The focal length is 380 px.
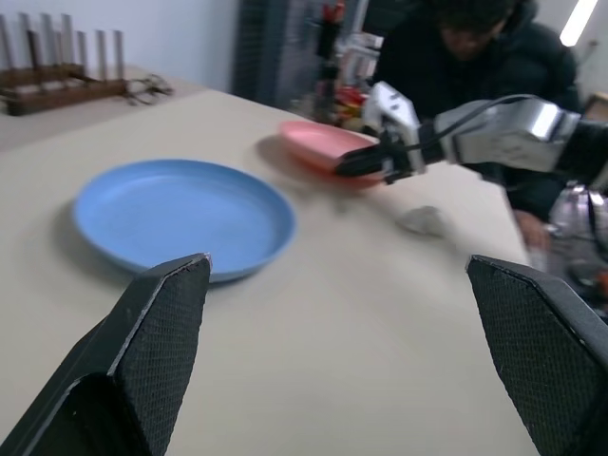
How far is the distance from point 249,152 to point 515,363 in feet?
1.61

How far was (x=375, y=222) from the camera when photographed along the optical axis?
44.7cm

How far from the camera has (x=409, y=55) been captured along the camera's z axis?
0.88 m

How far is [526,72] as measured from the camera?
0.84 meters

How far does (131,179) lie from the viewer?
0.38 m

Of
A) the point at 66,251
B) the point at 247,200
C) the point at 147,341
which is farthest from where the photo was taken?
the point at 247,200

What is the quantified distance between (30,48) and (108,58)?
0.22 metres

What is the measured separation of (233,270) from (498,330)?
0.723 feet

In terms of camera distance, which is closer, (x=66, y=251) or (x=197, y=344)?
(x=197, y=344)

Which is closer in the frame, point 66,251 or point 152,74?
point 66,251

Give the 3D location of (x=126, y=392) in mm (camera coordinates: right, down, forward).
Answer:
(-28, 26, 59)

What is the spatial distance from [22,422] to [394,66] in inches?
38.84

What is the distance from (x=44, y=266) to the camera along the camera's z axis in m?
0.27

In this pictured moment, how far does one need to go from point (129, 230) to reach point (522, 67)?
36.10 inches

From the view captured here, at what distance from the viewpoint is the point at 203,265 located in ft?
0.32

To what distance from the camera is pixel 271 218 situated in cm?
38.1

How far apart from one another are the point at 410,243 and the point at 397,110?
0.15 m

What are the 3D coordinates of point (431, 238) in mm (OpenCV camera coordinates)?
(151, 10, 444)

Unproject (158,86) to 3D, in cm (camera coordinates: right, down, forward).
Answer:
(-27.9, -27.5, 70.7)

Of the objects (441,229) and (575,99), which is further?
(575,99)

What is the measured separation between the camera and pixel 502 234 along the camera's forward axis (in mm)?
493

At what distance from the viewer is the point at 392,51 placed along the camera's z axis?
35.47 inches

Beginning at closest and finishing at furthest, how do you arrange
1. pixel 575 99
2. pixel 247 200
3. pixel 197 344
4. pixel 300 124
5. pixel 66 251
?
pixel 197 344 → pixel 66 251 → pixel 247 200 → pixel 300 124 → pixel 575 99
